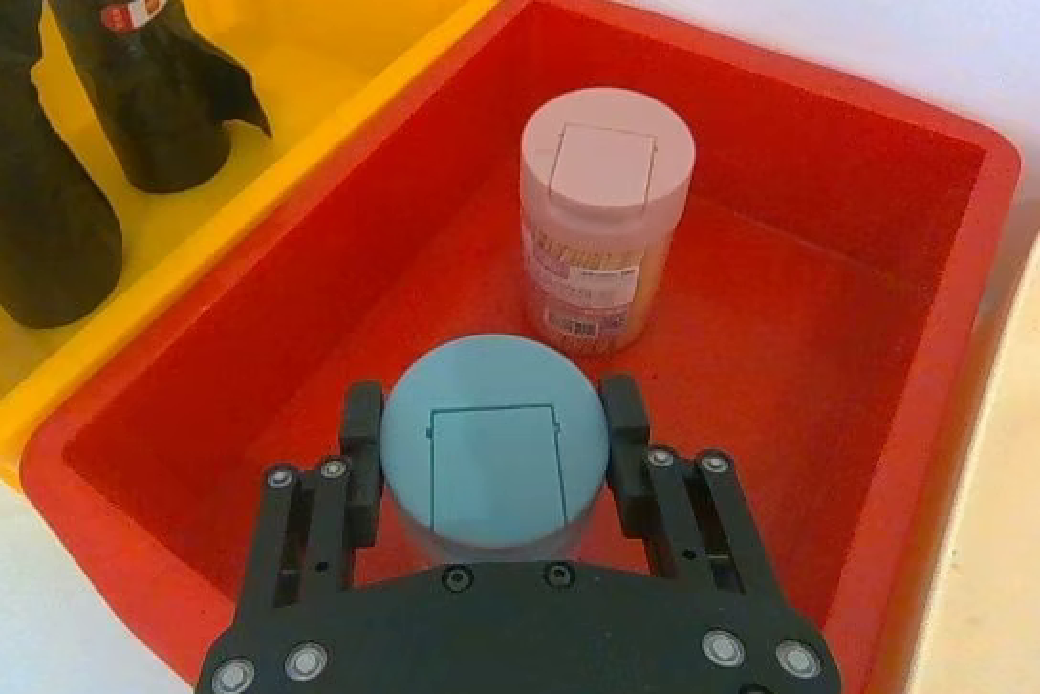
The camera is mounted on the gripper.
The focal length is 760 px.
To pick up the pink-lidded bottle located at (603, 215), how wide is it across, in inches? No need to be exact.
2in
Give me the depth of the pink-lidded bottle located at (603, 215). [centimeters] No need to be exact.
20cm
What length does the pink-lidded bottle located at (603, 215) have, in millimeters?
87mm
